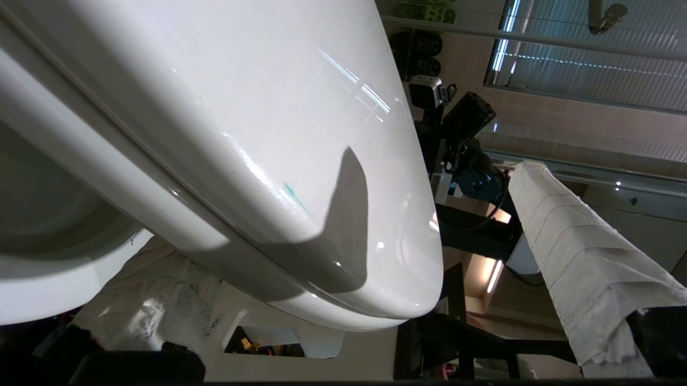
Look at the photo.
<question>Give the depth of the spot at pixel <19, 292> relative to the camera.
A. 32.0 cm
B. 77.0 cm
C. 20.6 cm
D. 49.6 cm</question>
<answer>C. 20.6 cm</answer>
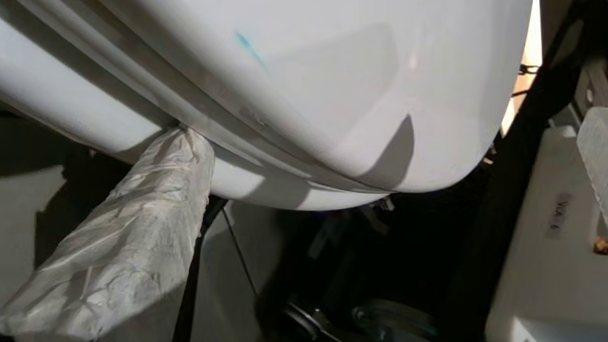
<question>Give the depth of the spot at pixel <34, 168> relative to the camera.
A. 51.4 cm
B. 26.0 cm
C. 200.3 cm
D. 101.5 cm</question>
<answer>A. 51.4 cm</answer>
